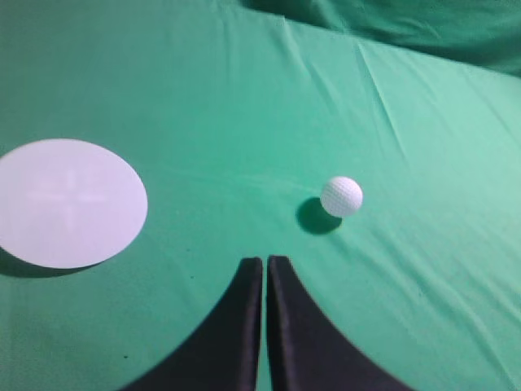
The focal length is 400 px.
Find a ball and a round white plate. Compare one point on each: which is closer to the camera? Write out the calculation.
Ball: pixel (343, 195), depth: about 37.7 cm
Round white plate: pixel (75, 204), depth: about 32.0 cm
Comparison: 32.0 < 37.7
Closer to the camera: round white plate
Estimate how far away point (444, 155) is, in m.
0.536
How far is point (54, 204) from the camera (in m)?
0.313
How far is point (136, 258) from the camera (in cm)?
31.4
